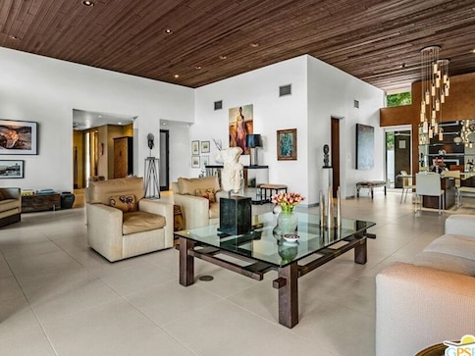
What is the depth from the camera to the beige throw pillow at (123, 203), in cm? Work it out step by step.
Edges: (109, 204), (137, 202)
Physical size across the line of sight ≈ 36.6 cm
Size in the image = sqrt((137 - 109)^2 + (204 - 202)^2) = 28 px
Focal length ≈ 300 px
Distance from the camera = focal length * physical size / size in the image = 300 * 36.6 / 28 = 392.1 cm
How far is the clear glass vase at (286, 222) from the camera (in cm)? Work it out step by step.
Edges: (282, 210), (282, 235)
Physical size across the line of sight ≈ 24.3 cm
Size in the image = 235 - 210 = 25 px
Distance from the camera = focal length * physical size / size in the image = 300 * 24.3 / 25 = 291.6 cm
